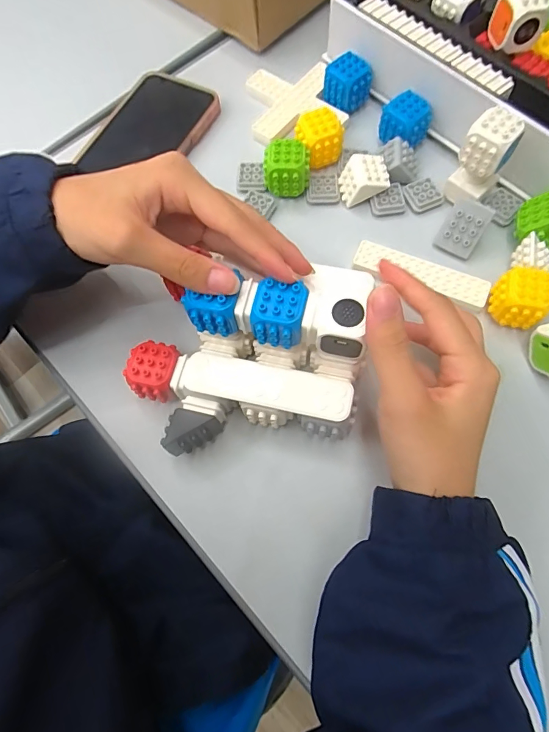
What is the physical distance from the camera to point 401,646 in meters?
0.186

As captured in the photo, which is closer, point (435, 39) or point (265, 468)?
point (265, 468)

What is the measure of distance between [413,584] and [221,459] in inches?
5.77

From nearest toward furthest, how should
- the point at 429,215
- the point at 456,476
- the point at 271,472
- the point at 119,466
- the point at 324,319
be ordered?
the point at 456,476 < the point at 324,319 < the point at 271,472 < the point at 429,215 < the point at 119,466

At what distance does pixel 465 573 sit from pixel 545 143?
0.306 metres

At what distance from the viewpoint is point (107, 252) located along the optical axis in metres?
0.228

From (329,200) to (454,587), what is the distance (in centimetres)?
30.1

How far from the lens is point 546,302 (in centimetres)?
28.2

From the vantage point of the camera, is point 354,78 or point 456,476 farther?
point 354,78

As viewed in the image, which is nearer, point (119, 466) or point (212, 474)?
point (212, 474)

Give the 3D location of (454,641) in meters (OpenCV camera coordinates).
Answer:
(0.080, 0.123, 0.176)

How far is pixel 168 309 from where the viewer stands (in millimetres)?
328

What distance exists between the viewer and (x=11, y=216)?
0.758 ft

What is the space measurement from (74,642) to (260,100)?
0.453 metres

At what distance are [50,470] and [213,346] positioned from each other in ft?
0.743

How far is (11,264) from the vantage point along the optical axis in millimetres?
243

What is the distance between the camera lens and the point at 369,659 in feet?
0.633

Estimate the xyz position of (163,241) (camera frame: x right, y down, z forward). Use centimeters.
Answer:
(-6.0, -6.6, 23.0)

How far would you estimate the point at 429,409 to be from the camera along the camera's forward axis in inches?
7.88

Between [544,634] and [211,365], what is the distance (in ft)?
0.871

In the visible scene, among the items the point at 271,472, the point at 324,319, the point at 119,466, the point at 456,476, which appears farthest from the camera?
the point at 119,466

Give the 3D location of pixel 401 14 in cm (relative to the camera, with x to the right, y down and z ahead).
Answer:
(10.6, -29.0, 36.5)

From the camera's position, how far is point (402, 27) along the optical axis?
14.30 inches
